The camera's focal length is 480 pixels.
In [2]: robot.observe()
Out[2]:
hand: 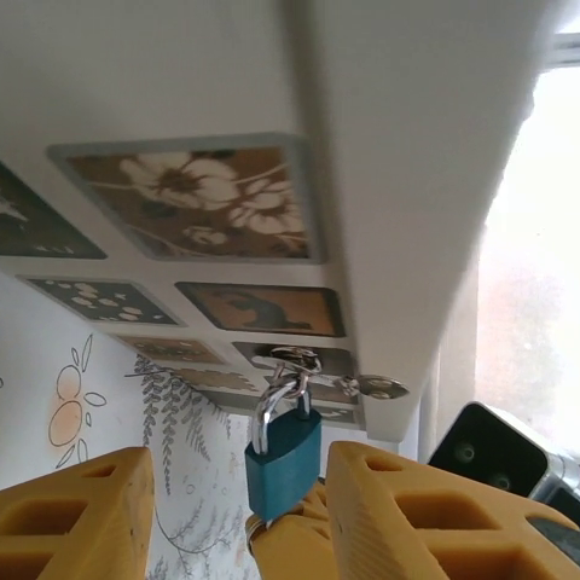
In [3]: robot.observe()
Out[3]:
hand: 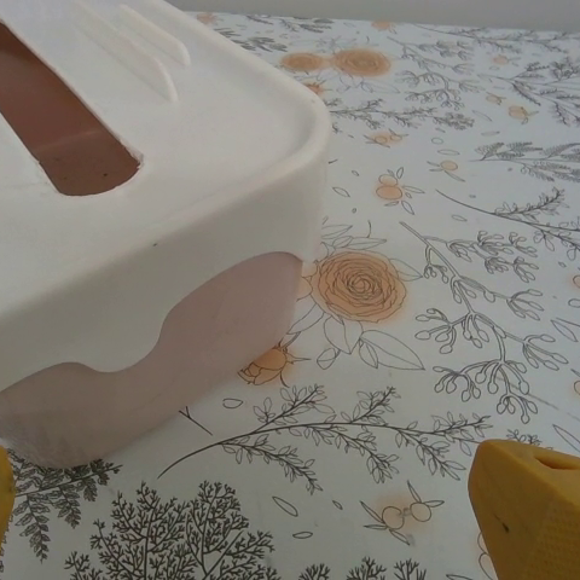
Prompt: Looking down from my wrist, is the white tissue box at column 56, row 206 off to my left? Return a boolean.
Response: true

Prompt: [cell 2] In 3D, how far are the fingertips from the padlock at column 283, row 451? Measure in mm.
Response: 33 millimeters

